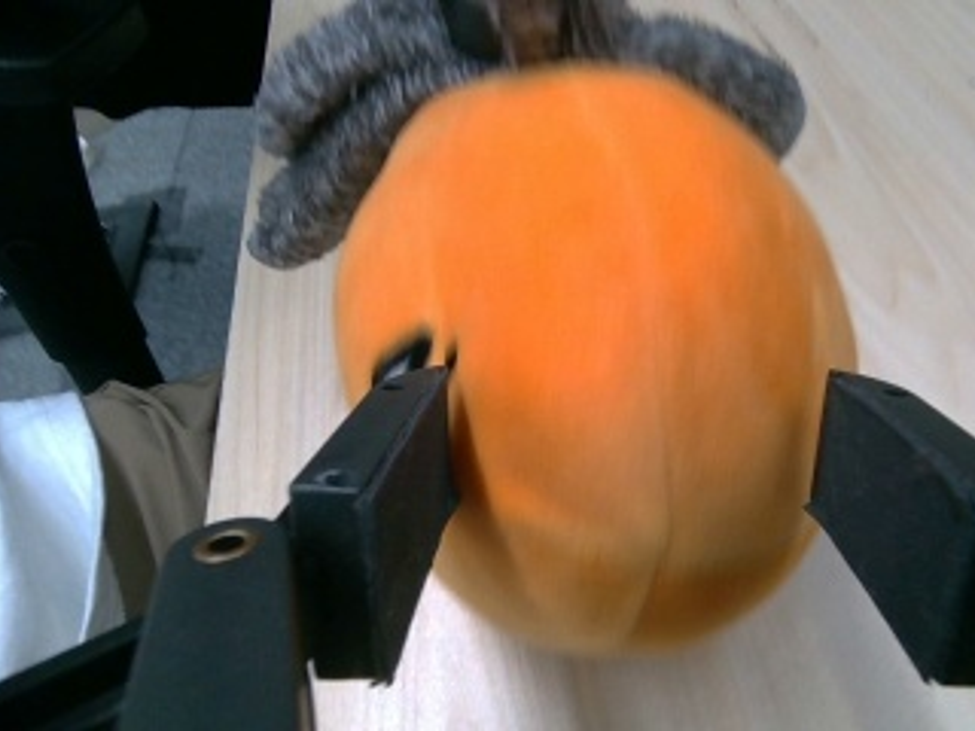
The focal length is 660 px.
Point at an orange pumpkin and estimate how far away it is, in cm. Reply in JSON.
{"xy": [586, 239], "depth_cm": 11.6}
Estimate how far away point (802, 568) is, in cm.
18.2
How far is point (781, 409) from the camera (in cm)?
10.5
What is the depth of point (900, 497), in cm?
7.9
